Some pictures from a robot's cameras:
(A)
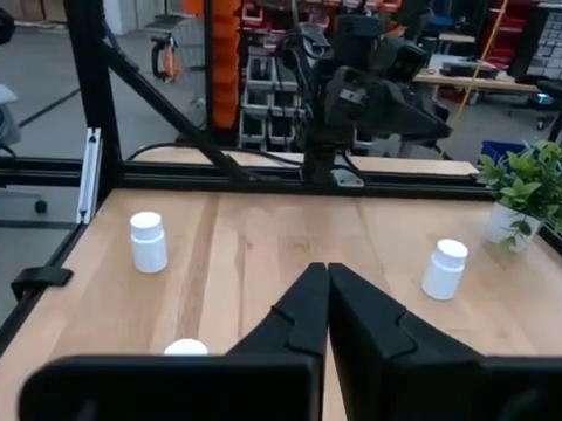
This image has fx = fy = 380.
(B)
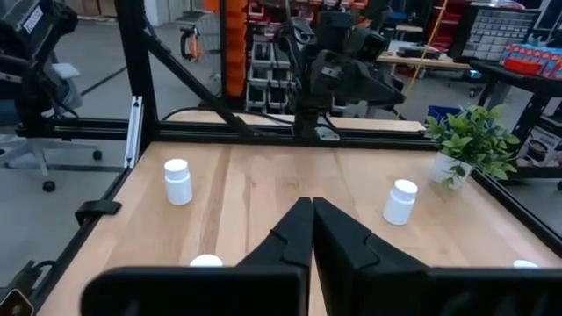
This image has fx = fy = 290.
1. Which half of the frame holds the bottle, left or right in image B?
left
